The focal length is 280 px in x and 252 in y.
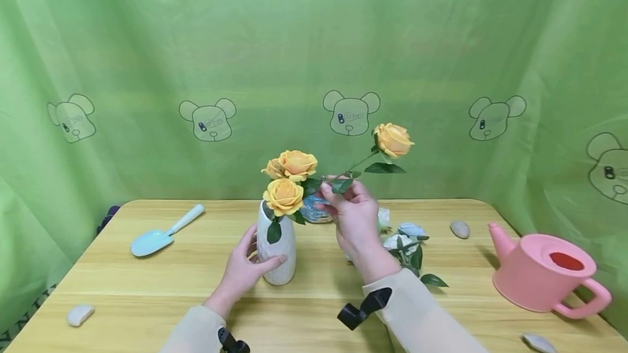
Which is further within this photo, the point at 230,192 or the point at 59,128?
the point at 230,192

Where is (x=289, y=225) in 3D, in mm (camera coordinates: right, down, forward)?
(-42, 92, 476)

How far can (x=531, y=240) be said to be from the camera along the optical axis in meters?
0.538

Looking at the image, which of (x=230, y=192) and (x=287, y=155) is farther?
(x=230, y=192)

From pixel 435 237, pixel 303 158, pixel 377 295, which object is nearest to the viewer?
pixel 377 295

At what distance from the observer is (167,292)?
20.45 inches

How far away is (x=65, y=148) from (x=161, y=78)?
267 millimetres

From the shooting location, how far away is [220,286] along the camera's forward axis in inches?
17.41

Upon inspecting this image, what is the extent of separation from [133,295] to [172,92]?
0.461 meters

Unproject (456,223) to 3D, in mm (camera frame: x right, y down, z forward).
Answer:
(341, 128, 741)

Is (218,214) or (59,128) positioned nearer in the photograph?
(59,128)

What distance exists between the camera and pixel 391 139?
1.216 ft

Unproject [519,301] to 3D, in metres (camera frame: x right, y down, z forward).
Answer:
(0.367, 0.252, 0.568)

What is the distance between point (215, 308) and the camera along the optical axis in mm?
416

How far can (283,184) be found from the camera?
39.7 centimetres

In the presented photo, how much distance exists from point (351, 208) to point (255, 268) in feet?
0.662

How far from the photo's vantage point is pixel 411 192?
0.835 m

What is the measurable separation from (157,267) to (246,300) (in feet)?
0.699

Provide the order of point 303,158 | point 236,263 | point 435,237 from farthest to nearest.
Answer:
point 435,237
point 236,263
point 303,158

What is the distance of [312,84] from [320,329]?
1.719 feet

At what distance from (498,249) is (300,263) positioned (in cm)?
38.6

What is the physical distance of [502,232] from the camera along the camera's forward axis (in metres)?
0.602

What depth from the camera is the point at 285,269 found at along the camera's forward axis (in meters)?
0.523
